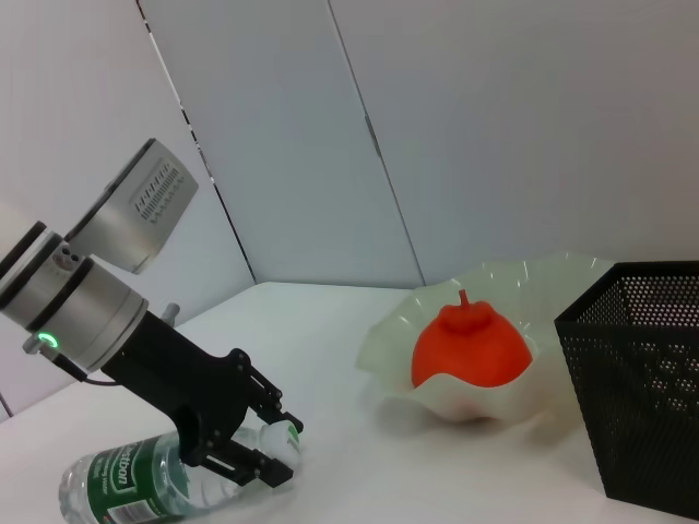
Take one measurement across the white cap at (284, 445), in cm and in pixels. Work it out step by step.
Real size ≈ 2.9 cm
Opposite edges: (258, 445), (299, 445)
Apparent size = 299 - 258 = 41 px
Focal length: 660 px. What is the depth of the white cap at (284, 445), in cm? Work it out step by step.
Depth = focal length · real size / apparent size = 660 · 2.9 / 41 = 46.7 cm
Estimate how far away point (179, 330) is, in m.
0.975
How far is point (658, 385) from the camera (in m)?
0.310
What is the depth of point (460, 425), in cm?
48.3
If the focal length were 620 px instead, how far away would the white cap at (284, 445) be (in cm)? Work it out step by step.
Depth = focal length · real size / apparent size = 620 · 2.9 / 41 = 43.9 cm
